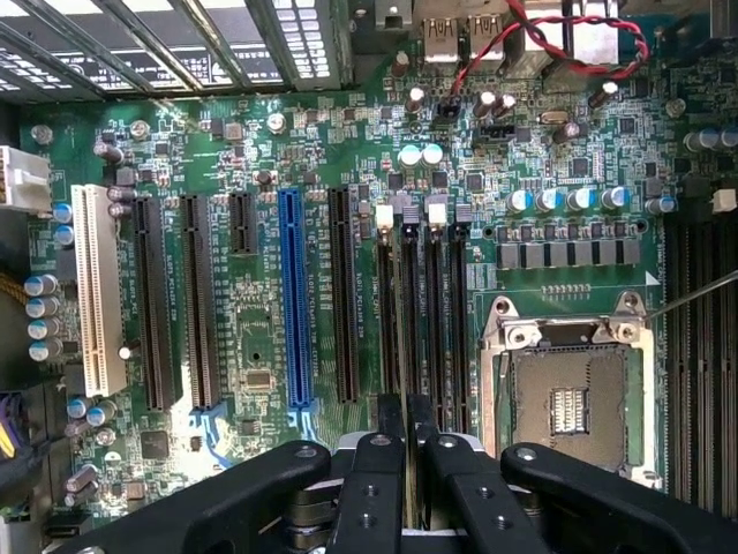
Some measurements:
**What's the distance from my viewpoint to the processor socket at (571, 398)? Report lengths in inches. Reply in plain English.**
The processor socket at (571, 398) appears at a camera distance of 7.8 inches.

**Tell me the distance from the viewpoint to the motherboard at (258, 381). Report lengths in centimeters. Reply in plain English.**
Relative to the camera, the motherboard at (258, 381) sits at a depth of 19.9 centimeters.

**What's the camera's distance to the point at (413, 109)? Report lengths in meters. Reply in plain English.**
In this image, the depth of the point at (413, 109) is roughly 0.190 meters.

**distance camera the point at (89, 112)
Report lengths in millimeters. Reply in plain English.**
The point at (89, 112) has a depth from the camera of 193 millimeters.

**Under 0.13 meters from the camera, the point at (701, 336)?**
No.

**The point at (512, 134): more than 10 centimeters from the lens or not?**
Yes.

